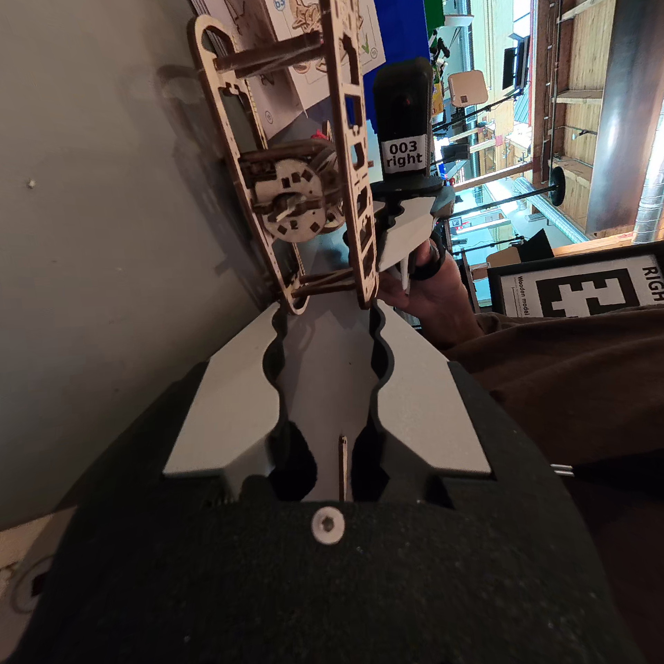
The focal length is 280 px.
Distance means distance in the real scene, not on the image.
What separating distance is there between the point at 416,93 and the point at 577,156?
7.057 m

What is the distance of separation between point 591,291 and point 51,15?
0.781 meters

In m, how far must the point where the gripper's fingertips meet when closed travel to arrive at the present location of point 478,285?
3.643

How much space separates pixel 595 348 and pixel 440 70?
2.617 meters

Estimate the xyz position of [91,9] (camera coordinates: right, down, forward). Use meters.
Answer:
(-0.076, -0.103, 0.089)

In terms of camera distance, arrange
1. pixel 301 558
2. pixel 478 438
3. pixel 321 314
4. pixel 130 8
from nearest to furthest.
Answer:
pixel 301 558 < pixel 478 438 < pixel 130 8 < pixel 321 314

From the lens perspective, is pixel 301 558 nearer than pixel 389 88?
Yes

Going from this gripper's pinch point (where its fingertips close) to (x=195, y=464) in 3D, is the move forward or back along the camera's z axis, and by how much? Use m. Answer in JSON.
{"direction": "back", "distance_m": 0.090}

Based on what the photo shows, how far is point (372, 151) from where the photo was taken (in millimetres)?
467

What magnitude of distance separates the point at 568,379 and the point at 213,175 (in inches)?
14.93

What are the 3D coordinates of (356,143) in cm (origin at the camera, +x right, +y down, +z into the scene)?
(1.0, -8.0, 11.9)

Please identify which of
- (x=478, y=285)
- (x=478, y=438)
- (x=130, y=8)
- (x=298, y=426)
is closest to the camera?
(x=478, y=438)

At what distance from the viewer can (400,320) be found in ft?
0.383

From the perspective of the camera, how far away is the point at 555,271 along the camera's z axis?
0.610 m

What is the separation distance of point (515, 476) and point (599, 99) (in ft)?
20.937

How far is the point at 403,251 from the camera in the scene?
6.92 inches

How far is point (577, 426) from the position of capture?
276mm

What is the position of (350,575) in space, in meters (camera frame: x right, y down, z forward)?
(0.003, 0.038, 0.044)

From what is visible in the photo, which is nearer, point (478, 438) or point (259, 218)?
point (478, 438)

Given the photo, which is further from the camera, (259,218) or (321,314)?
(321,314)

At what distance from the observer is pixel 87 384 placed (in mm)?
75

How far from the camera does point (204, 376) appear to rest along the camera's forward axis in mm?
88

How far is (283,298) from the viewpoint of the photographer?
0.518 ft

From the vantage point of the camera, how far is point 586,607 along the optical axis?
0.144 ft

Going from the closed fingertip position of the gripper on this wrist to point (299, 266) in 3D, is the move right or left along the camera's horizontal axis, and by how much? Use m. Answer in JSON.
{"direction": "left", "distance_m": 0.021}

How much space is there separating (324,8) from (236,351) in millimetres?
112

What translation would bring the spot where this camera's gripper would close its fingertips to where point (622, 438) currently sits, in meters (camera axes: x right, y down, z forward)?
(0.265, 0.112, 0.101)
